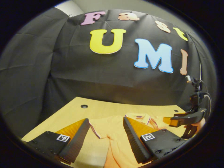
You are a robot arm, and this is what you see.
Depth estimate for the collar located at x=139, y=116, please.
447 mm.
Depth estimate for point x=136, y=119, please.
412 mm.
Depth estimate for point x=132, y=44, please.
571 mm.
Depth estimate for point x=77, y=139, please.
62 mm.
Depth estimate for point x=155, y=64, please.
572 mm.
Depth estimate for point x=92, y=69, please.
632 mm.
